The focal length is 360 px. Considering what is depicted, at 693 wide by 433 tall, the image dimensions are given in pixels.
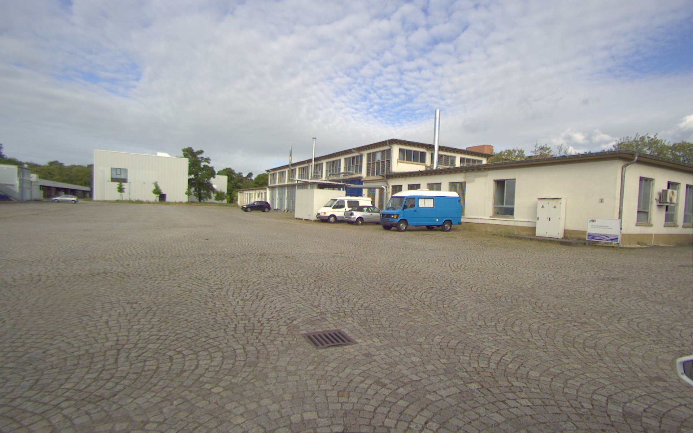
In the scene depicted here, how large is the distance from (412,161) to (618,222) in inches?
747

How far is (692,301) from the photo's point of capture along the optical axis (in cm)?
624

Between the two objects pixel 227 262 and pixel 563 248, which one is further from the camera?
pixel 563 248

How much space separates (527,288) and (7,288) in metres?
8.99

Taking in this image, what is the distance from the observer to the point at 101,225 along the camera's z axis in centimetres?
1504

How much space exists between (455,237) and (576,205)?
7.08 m

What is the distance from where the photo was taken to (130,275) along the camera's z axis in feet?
22.1

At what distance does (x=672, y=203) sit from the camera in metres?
20.1

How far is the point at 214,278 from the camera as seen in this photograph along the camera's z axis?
6.80 m

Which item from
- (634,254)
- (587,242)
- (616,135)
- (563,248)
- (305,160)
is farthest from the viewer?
(616,135)

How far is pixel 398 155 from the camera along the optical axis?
33822 millimetres

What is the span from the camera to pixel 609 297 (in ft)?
21.0

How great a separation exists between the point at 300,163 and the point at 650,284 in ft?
158

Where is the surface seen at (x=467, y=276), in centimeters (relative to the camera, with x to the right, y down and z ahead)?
(270, 126, 810)

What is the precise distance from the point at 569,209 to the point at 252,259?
16.9m

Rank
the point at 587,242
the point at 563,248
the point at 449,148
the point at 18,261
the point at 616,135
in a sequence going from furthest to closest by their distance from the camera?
the point at 616,135 → the point at 449,148 → the point at 587,242 → the point at 563,248 → the point at 18,261

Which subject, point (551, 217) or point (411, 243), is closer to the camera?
point (411, 243)

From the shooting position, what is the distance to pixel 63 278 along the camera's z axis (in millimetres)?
6377

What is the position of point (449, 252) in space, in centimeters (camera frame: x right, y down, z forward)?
(325, 104, 1156)

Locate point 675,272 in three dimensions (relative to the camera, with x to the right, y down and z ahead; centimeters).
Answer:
(838, 132, 911)

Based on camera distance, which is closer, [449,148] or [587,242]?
[587,242]

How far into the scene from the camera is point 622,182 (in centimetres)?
1713

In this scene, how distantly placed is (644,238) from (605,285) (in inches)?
593
